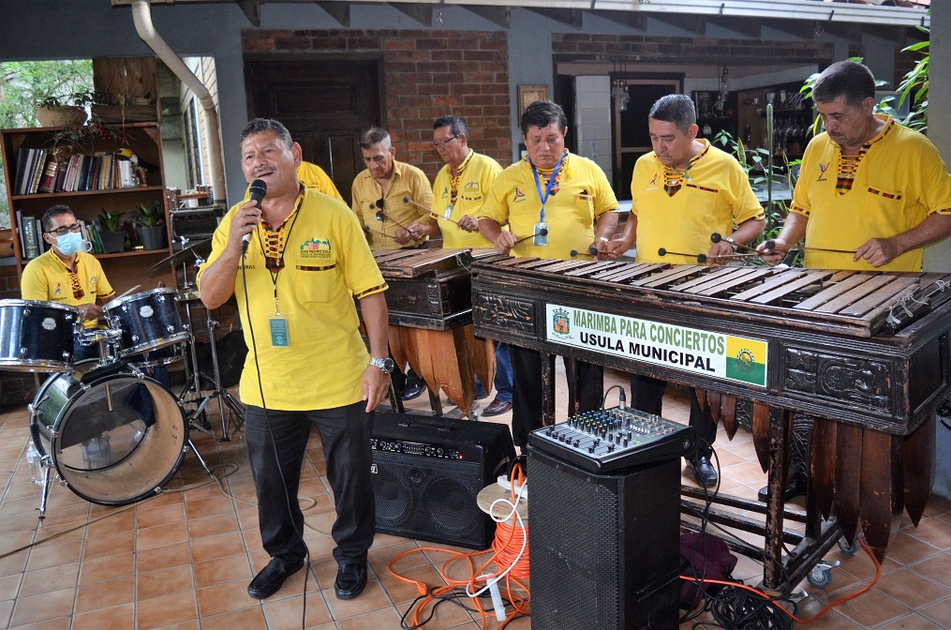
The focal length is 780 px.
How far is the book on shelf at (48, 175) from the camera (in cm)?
558.2
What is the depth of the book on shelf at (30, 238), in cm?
559.0
